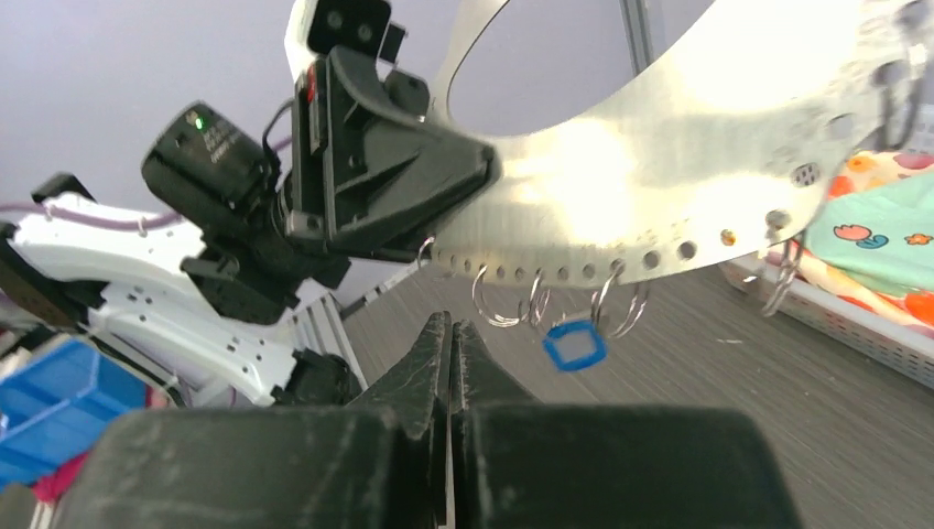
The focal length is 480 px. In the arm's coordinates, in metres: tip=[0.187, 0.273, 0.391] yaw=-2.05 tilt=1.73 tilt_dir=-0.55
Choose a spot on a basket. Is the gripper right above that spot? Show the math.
Basket: at (900, 347)
Going straight down, the gripper lands: below the picture
Gap right in the picture ≈ 0.255 m
Gap up in the picture ≈ 0.142 m
Picture right, in the arm's axes = (cos(yaw), sin(yaw)) = (cos(-2.05), sin(-2.05)) = (-0.461, -0.887)
Picture up, in the arm's axes = (-sin(yaw), cos(yaw)) = (0.887, -0.461)
Move = gap right × picture right + gap up × picture up = 0.255 × (-0.461, -0.887) + 0.142 × (0.887, -0.461) = (0.008, -0.292) m
New position = tip + move = (0.187, 0.273) + (0.008, -0.292) = (0.195, -0.019) m
Distance to move = √(0.008² + (-0.292)²) = 0.292 m
Lined up (within 0.02 m)? 0.292 ≥ 0.02, so no
